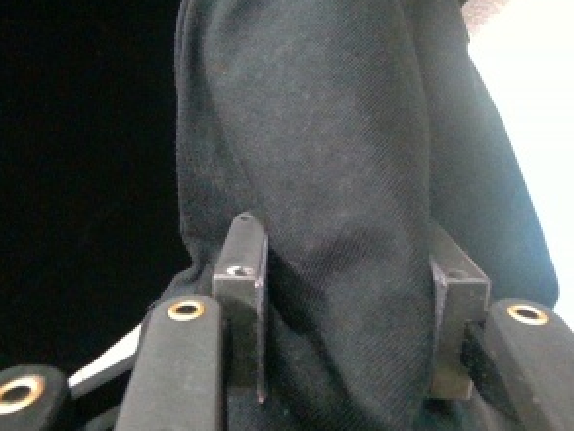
Compute the depth of point (404,102) in camera coordinates. A rough figure will do.
86 millimetres or so.
Straight-line distance, the cloth @ (334,218) to point (404,102)? A rough figure will do.
It comes to 28 millimetres.
Would you say point (573,171) or the cloth @ (334,218) is farther from the camera?
It would be point (573,171).
How far is point (46,38) from where the picture was taken? A rough figure will do.
Somewhere near 642 millimetres.
Point (46,44) or point (351,59): which one is nearer the camera?
Point (351,59), I think.
